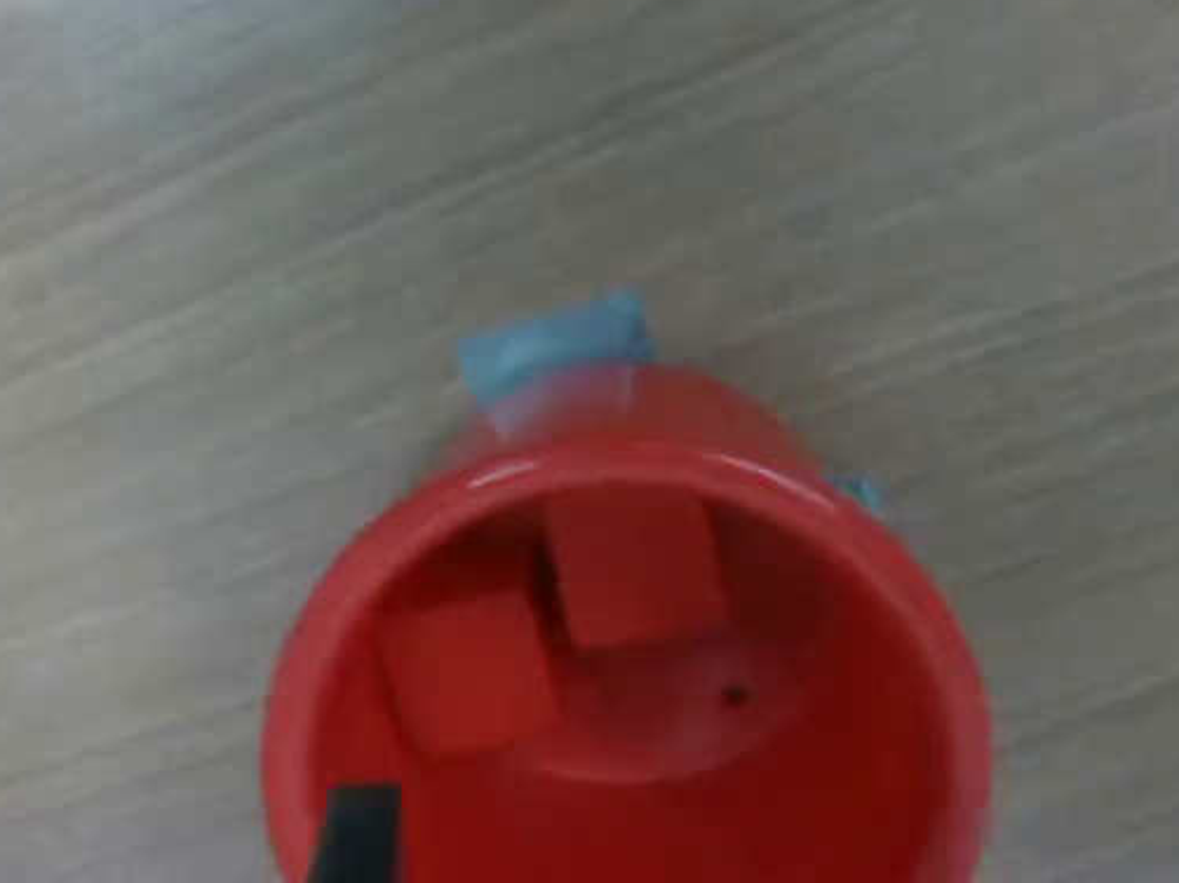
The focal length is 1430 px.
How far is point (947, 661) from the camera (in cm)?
18.3
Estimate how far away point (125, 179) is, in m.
0.252
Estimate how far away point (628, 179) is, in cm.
24.6
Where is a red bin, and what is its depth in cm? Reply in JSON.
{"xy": [632, 696], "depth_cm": 26.0}
